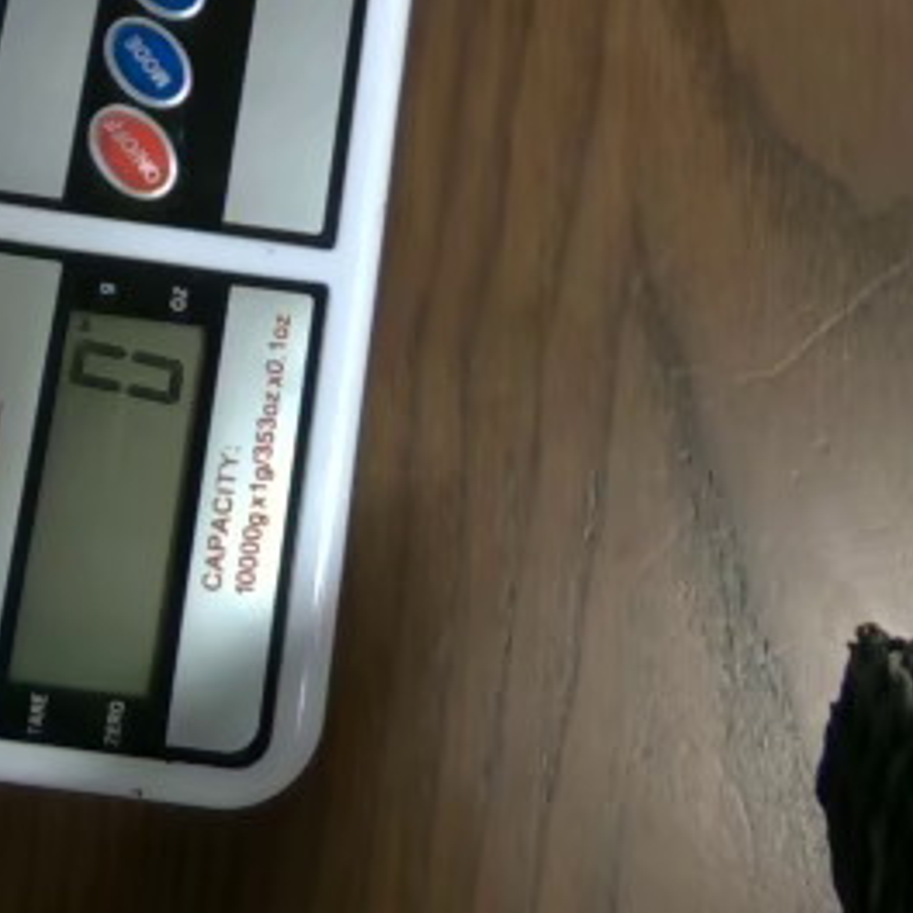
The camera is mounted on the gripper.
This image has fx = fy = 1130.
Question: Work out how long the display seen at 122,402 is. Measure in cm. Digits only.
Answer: 5

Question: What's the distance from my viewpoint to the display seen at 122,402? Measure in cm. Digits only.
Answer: 16

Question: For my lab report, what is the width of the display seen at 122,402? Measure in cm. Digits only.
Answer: 2

